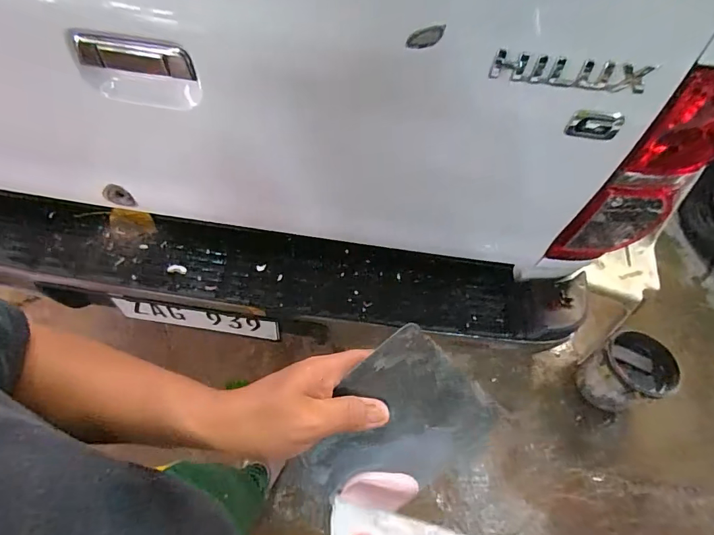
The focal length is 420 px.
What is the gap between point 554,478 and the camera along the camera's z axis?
1.390 meters

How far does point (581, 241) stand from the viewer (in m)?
0.751

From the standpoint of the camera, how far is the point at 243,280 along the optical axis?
817 mm

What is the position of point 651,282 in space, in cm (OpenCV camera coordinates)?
(90.0, 4.6, 134.5)

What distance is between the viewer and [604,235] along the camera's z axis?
29.11 inches

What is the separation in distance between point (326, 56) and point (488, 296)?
0.540 meters

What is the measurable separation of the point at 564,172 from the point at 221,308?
63.7cm

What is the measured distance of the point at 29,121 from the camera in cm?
74.8

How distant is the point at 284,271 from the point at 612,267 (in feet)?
3.665

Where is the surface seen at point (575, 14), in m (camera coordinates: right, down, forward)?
(0.231, -0.269, 0.460)

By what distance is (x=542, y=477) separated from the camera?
1375 mm

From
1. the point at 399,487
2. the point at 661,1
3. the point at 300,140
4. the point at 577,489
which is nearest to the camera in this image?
the point at 399,487

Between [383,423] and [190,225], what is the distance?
0.705m

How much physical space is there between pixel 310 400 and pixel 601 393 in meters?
1.508

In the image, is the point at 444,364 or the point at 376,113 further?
the point at 376,113

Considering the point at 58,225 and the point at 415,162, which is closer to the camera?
the point at 415,162

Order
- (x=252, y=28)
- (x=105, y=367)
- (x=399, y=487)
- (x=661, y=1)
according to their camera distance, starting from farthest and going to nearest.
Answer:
(x=252, y=28)
(x=661, y=1)
(x=105, y=367)
(x=399, y=487)

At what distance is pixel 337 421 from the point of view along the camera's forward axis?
0.288 metres

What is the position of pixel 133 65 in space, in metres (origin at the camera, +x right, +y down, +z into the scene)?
(-0.306, -0.276, 0.553)

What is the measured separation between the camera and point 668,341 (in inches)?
68.85

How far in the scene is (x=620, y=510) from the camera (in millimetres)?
1396

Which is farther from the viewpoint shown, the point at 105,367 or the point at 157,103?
the point at 157,103

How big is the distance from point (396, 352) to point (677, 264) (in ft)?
6.956
